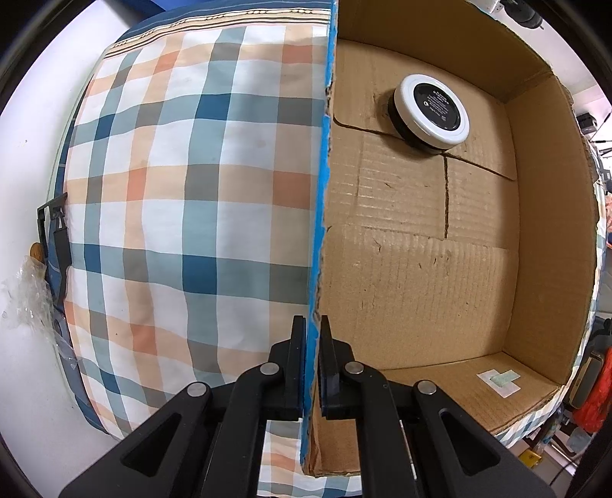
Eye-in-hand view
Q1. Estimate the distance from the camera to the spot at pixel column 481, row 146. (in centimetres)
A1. 17.9 cm.

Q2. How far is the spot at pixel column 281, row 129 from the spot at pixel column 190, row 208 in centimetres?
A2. 9.9 cm.

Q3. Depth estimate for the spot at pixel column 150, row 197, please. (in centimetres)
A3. 17.0 cm.

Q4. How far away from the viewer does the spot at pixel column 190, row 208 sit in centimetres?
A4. 17.3 cm.

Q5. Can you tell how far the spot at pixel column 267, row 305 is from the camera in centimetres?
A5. 18.3 cm.

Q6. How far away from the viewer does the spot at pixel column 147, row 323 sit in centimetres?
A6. 18.3 cm.

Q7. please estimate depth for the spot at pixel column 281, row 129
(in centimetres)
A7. 17.3 cm.

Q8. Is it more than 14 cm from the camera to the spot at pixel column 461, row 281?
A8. Yes.

